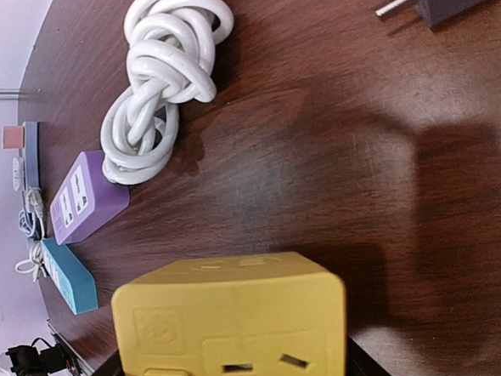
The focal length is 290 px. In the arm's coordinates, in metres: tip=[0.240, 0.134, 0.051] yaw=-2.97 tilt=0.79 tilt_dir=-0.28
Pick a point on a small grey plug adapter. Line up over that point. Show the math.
Small grey plug adapter: pixel (437, 7)
Where the gripper would land: (301, 305)
Offset right in the picture: about 0.061 m
Offset up in the picture: about 0.113 m
Picture right, in the arm's axes = (cos(yaw), sin(yaw)) = (cos(-2.97), sin(-2.97)) = (-0.985, -0.171)
Picture up, in the arm's axes = (-sin(yaw), cos(yaw)) = (0.171, -0.985)
Move = offset right * picture right + offset up * picture up = 0.061 * (-0.985, -0.171) + 0.113 * (0.171, -0.985) = (-0.041, -0.122) m
Target = tip + move = (0.240, 0.134) + (-0.041, -0.122) = (0.199, 0.012) m
Distance to move = sqrt((-0.041)^2 + (-0.122)^2) = 0.129 m
Lined up before moving (within 0.02 m)? 0.129 >= 0.02, so no
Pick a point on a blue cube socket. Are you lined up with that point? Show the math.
Blue cube socket: pixel (73, 279)
Where the gripper would land: (301, 305)
Offset right in the picture: about -0.267 m
Offset up in the picture: about -0.058 m (measured parallel to the ground, though from here the point appears above the landing spot)
Picture right, in the arm's axes = (cos(yaw), sin(yaw)) = (cos(-2.97), sin(-2.97)) = (-0.985, -0.171)
Picture up, in the arm's axes = (-sin(yaw), cos(yaw)) = (0.171, -0.985)
Move = offset right * picture right + offset up * picture up = -0.267 * (-0.985, -0.171) + (-0.058) * (0.171, -0.985) = (0.253, 0.103) m
Target = tip + move = (0.240, 0.134) + (0.253, 0.103) = (0.493, 0.237) m
Distance to move = sqrt(0.253^2 + 0.103^2) = 0.273 m
Lined up (within 0.02 m)? 0.273 >= 0.02, so no
